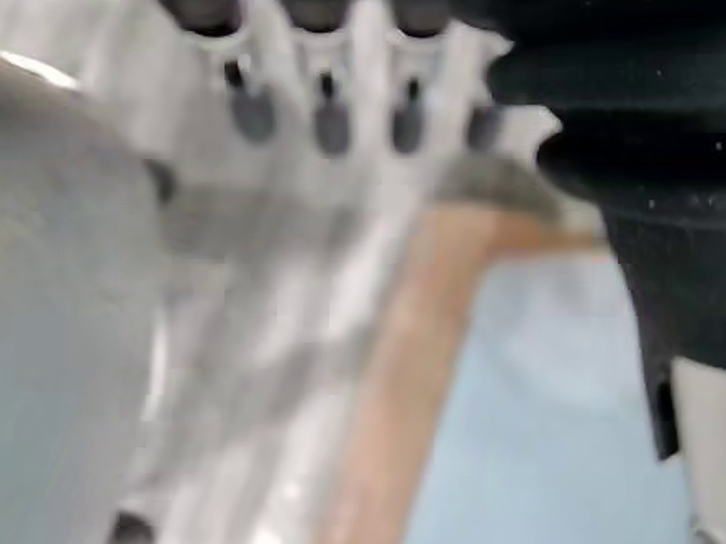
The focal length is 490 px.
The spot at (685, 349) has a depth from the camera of 7.5 centimetres.
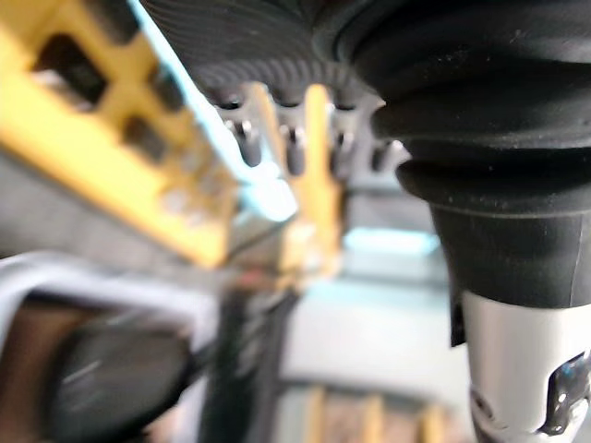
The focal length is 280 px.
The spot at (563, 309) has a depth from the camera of 6.2 centimetres.
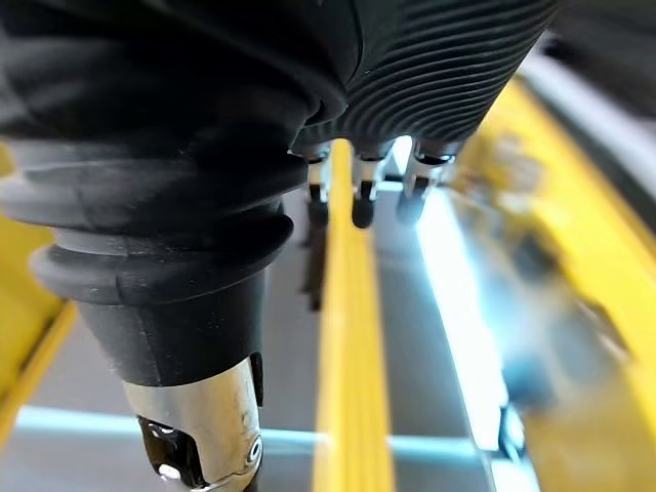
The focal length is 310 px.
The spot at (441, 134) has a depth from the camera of 10.0 centimetres.
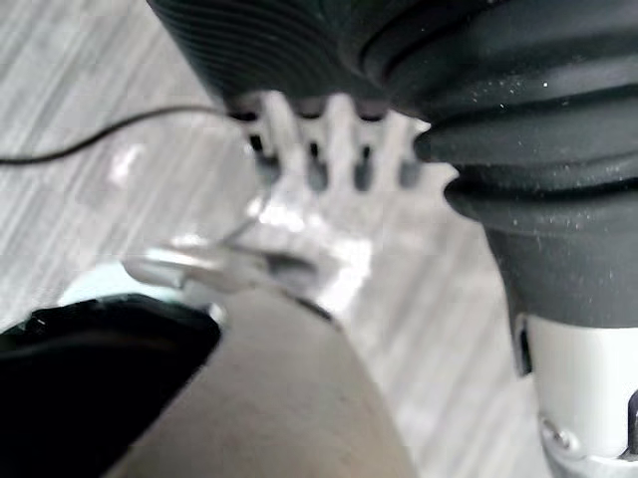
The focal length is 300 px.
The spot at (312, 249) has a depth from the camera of 55.2 centimetres.
